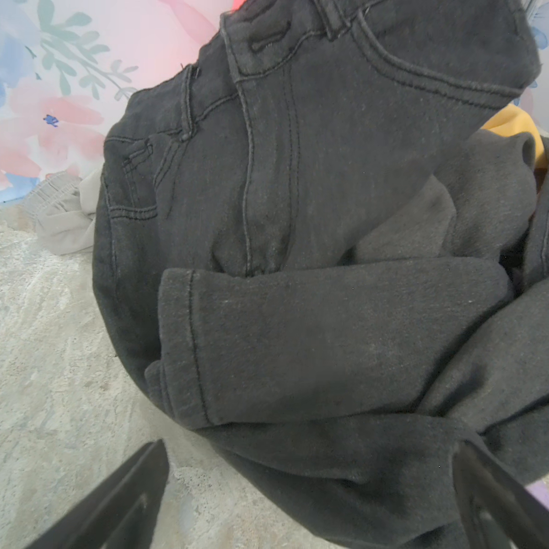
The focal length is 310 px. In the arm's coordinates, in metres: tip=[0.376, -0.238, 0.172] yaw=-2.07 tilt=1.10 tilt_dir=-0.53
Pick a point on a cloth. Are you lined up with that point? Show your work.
Cloth: at (61, 202)
Going straight down, the gripper lands at: (297, 485)
Offset right in the image ≈ -0.239 m
Offset up in the image ≈ 0.232 m
Image right, in the arm's axes = (cos(yaw), sin(yaw)) = (cos(-2.07), sin(-2.07)) = (-0.479, -0.878)
Image up, in the arm's axes = (-sin(yaw), cos(yaw)) = (0.878, -0.479)
Move = offset right × image right + offset up × image up = -0.239 × (-0.479, -0.878) + 0.232 × (0.878, -0.479) = (0.318, 0.099) m
Goal = tip + move = (0.376, -0.238) + (0.318, 0.099) = (0.694, -0.139) m
Length of the move = √(0.318² + 0.099²) = 0.333 m
Lined up (within 0.02 m)? 0.333 ≥ 0.02, so no
